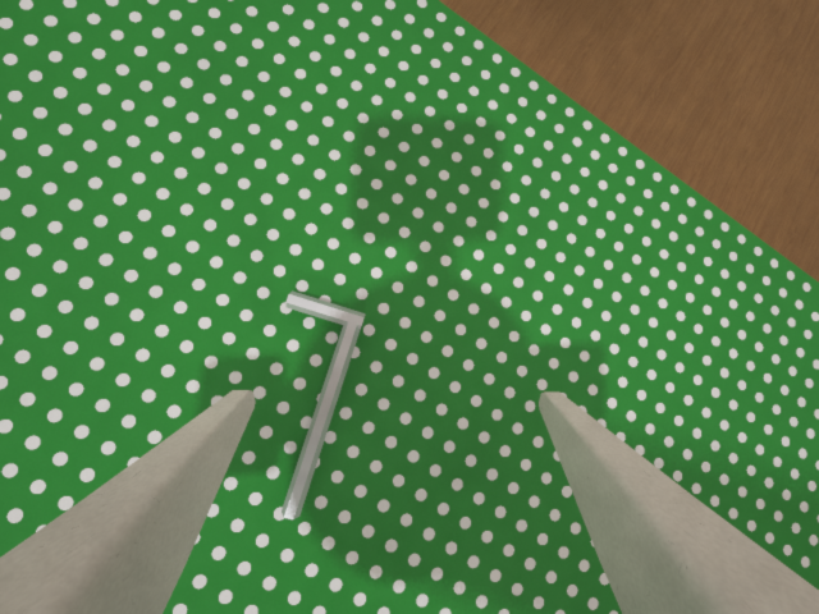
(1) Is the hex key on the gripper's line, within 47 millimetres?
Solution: yes
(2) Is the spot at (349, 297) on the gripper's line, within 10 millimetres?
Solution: no
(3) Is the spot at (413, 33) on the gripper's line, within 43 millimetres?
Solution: no
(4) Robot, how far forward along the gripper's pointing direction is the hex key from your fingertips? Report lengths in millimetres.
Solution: I'd say 8 millimetres.
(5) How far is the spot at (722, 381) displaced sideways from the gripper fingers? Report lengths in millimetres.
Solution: From here, 130 millimetres to the right.
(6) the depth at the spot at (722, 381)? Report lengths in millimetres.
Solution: Somewhere near 131 millimetres.
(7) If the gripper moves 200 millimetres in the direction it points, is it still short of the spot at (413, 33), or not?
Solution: no
